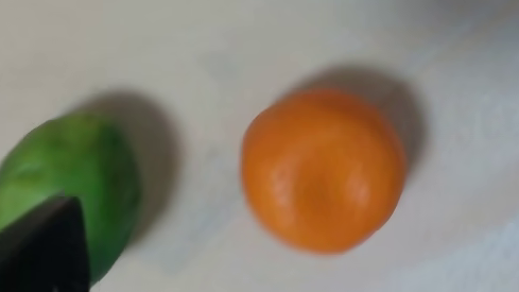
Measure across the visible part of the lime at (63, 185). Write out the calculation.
Real size ≈ 5.4 cm
Edges: (3, 160), (137, 217)
Size in pixels = √((137 - 3)² + (217 - 160)²) = 146 px
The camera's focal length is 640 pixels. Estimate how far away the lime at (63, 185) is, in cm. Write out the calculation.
Depth = focal length · real size / size in pixels = 640 · 5.4 / 146 = 23.7 cm
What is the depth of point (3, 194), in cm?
23.0
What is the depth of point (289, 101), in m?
0.241
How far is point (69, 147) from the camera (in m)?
0.237
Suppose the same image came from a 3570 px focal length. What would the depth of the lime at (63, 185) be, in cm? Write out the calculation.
Depth = focal length · real size / size in pixels = 3570 · 5.4 / 146 = 132.0 cm
